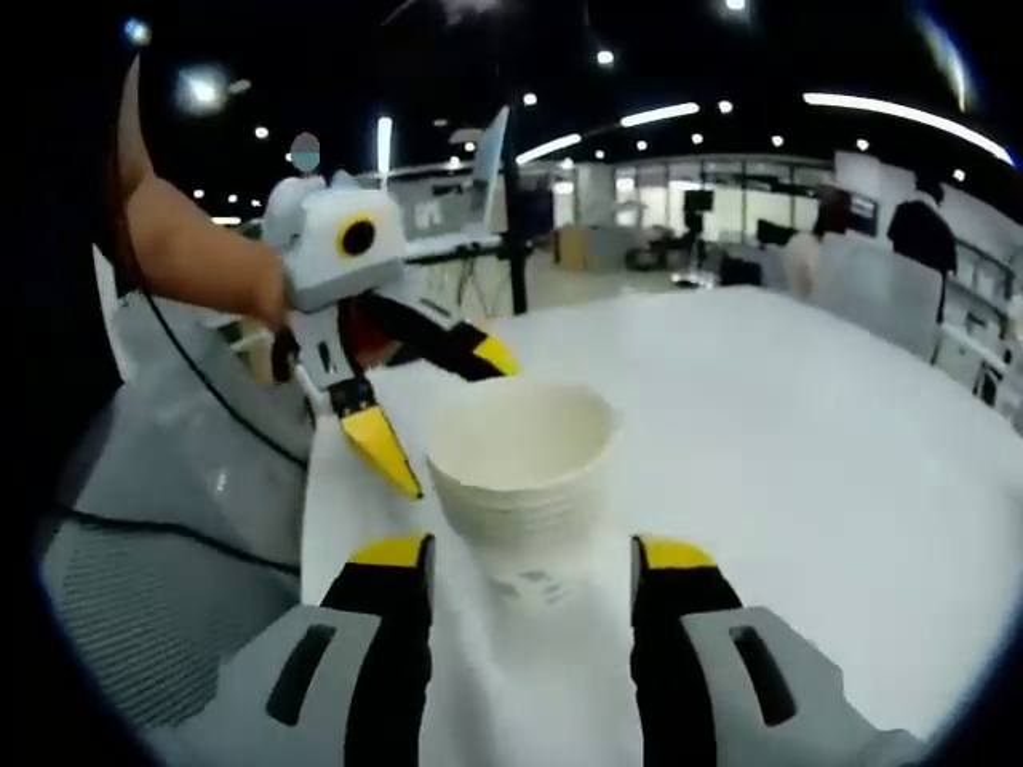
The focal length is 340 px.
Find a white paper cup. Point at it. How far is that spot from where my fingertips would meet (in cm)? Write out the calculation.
Where the fingertips would meet: at (555, 527), depth ≈ 12.8 cm
White paper cup: at (528, 550), depth ≈ 10.8 cm
Ahead = object depth - fingertip depth = 10.8 - 12.8 = -2.0 cm
Right of the fingertips ≈ -1.1 cm
Down from the fingertips ≈ 0.0 cm
Straight-line distance = √(ahead² + right² + down²) = √((-2.0)² + (-1.1)² + 0.0²) = 2.3 cm
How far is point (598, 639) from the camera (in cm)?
13.9
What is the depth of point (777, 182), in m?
3.61
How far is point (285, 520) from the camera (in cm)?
21.8
